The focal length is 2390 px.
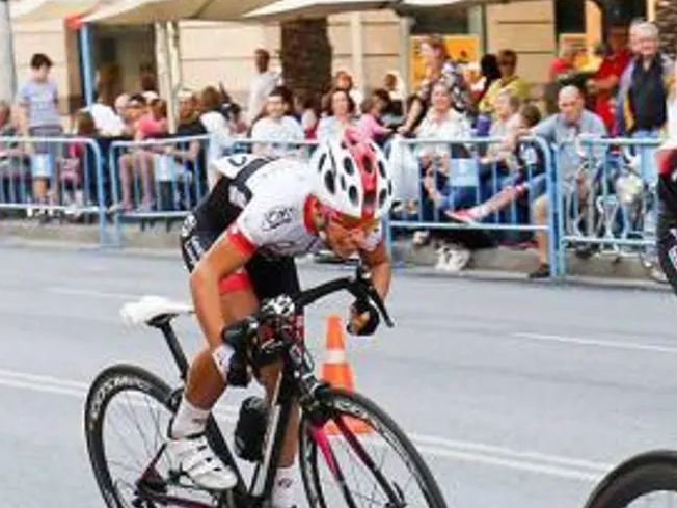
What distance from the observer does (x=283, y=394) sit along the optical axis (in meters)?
7.12

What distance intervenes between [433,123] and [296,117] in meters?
3.33

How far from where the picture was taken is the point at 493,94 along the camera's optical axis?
869 inches

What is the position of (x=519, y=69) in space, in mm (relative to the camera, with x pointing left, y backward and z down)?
(-3565, -47270, -3633)

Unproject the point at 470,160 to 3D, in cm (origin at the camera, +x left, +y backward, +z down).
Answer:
(-113, -2049, -80)

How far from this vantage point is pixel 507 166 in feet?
66.3

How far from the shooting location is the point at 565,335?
15462 mm

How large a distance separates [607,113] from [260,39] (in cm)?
2570

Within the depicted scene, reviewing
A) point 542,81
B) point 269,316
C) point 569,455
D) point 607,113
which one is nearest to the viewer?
point 269,316

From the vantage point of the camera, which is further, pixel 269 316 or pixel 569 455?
pixel 569 455

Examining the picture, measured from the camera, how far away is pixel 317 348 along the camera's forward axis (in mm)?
14660

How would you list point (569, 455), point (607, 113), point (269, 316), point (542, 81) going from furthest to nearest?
point (542, 81) > point (607, 113) > point (569, 455) > point (269, 316)

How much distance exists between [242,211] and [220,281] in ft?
0.72

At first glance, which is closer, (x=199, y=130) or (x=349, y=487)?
(x=349, y=487)

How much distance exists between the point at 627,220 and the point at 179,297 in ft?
11.8

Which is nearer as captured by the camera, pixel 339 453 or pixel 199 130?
pixel 339 453

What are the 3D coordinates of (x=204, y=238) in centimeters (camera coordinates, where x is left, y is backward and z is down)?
(42, -753, -5)

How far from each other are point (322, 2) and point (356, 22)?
19318 millimetres

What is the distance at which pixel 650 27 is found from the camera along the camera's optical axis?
20.1 metres

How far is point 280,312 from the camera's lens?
6.96 metres

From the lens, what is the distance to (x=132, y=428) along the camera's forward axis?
8010 mm

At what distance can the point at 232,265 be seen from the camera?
713 centimetres

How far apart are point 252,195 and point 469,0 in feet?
55.5
